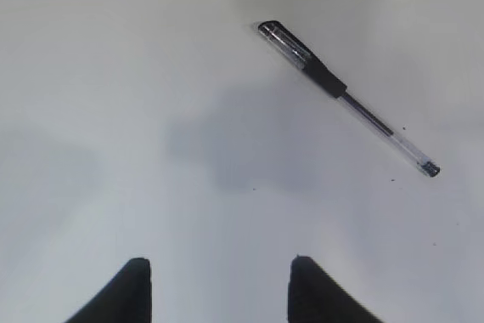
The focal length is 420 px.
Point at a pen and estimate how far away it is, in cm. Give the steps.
Position in the image: (284, 42)
Endpoints: (263, 22), (433, 176)
Apparent size = sqrt((433 - 263)^2 + (176 - 22)^2) = 229 px
True size ≈ 15.2 cm
Distance = focal length * true size / apparent size = 420 * 15.2 / 229 = 27.9 cm
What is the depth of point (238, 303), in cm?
26.0
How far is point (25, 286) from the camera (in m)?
0.243
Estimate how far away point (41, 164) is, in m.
0.248
